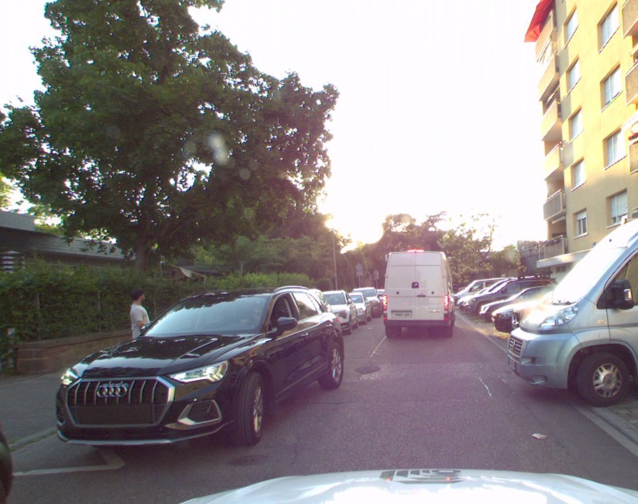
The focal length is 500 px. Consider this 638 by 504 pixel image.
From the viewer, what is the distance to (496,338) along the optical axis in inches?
539

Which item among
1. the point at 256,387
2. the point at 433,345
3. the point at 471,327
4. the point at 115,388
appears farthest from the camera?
the point at 471,327

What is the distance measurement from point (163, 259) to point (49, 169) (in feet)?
15.0

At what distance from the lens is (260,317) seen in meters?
6.66

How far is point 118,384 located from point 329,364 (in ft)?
11.0

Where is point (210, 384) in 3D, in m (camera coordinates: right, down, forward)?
(-0.96, 1.21, 4.80)

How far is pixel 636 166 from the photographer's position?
1754 cm

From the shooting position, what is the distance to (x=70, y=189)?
1718cm

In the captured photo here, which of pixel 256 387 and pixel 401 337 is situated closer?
pixel 256 387

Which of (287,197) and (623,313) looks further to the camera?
(287,197)

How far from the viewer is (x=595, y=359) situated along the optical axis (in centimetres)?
553

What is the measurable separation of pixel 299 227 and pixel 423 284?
135ft

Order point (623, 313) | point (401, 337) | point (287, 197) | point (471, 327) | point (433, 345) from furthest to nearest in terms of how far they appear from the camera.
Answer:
point (287, 197) > point (471, 327) > point (401, 337) > point (433, 345) > point (623, 313)

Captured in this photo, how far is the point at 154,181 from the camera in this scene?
1475 centimetres

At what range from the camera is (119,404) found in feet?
15.5

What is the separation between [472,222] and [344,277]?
25275 mm

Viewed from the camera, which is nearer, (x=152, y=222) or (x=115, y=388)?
(x=115, y=388)

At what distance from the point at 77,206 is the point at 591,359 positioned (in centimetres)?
1481

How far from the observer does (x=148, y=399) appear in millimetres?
4575

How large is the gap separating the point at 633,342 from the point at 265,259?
28392 millimetres

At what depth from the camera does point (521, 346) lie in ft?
20.5

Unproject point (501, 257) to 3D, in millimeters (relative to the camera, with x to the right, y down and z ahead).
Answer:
(25519, 655, 65819)

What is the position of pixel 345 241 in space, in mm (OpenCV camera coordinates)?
(4299, -1533, 72735)
